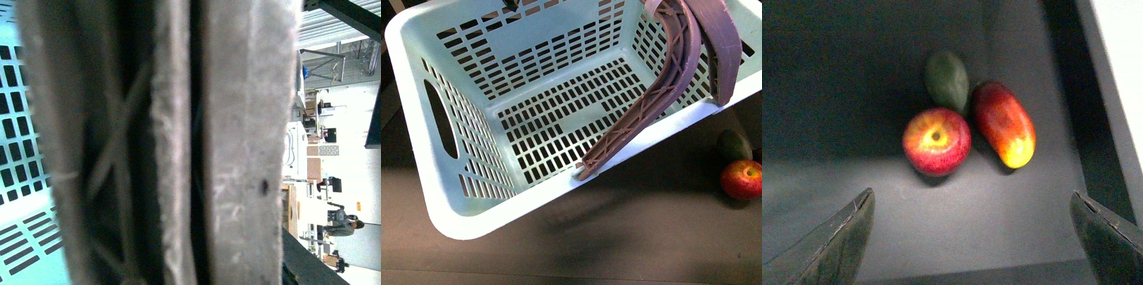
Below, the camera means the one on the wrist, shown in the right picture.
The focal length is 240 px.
### How far is it from the fingertips to the dark green oval fruit at pixel (947, 79)?
[a] 48 cm [b] 5 cm [c] 23 cm [d] 11 cm
c

### Would moving the gripper 36 cm in its pointing direction leave it still before the apple at pixel (936, 140)?
[a] No [b] Yes
a

### Is the gripper to the left of the apple at pixel (936, 140) in the image?
[a] Yes [b] No
b

